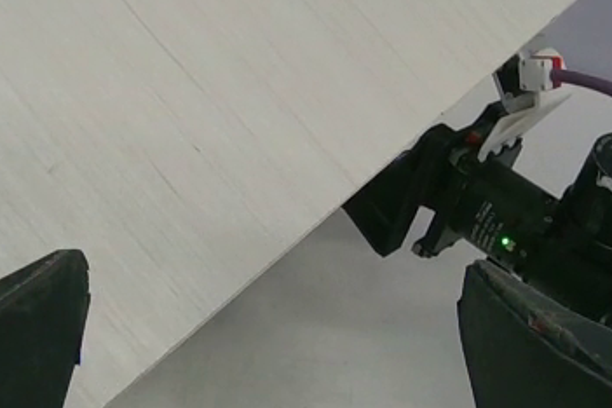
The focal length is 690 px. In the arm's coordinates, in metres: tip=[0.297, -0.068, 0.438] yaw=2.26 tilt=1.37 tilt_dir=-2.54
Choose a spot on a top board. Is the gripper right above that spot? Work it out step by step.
Top board: pixel (89, 28)
Going straight down, the gripper lands at: (183, 351)
Error right in the picture ≈ -0.046 m
Error up in the picture ≈ 0.111 m
Picture right, in the arm's axes = (cos(yaw), sin(yaw)) = (cos(2.26), sin(2.26)) = (-0.636, 0.772)
Picture up, in the arm's axes = (-sin(yaw), cos(yaw)) = (-0.772, -0.636)
Move = error right × picture right + error up × picture up = -0.046 × (-0.636, 0.772) + 0.111 × (-0.772, -0.636) = (-0.056, -0.106) m
Goal = tip + move = (0.297, -0.068) + (-0.056, -0.106) = (0.241, -0.174) m
Distance to move = √((-0.056)² + (-0.106)²) = 0.120 m
Lined up (within 0.02 m)? 0.120 ≥ 0.02, so no
